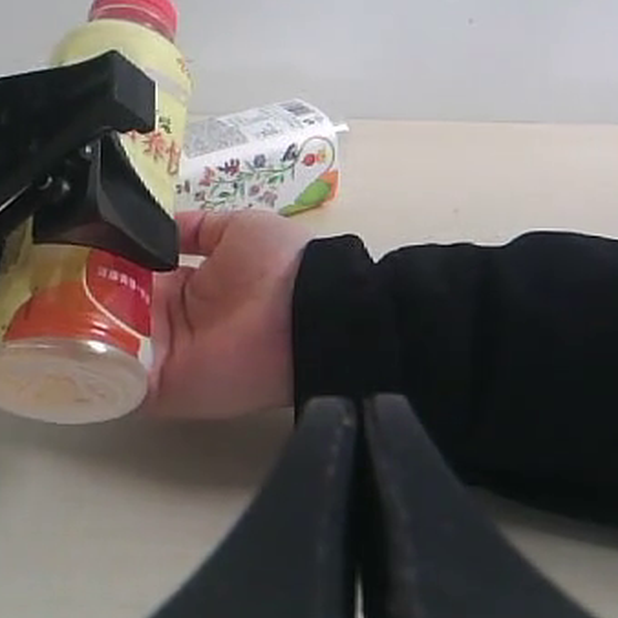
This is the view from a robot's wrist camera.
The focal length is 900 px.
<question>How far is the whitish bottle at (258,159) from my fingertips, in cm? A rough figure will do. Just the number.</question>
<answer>40</answer>
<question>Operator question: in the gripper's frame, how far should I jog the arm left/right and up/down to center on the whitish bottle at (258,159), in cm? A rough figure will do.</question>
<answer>5 to the left, 8 down</answer>
